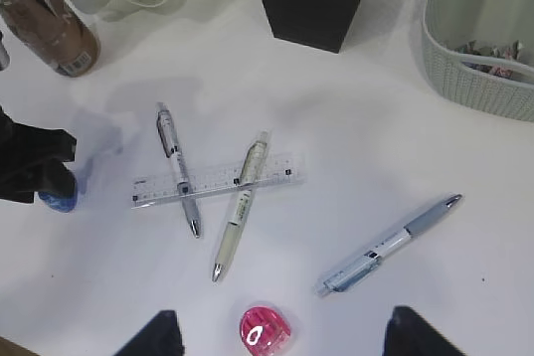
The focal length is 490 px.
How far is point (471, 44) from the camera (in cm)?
45.0
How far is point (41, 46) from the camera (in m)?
0.481
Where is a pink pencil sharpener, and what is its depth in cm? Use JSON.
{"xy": [264, 332], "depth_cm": 40.4}
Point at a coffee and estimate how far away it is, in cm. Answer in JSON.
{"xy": [52, 36], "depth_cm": 47.6}
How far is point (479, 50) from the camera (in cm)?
44.6
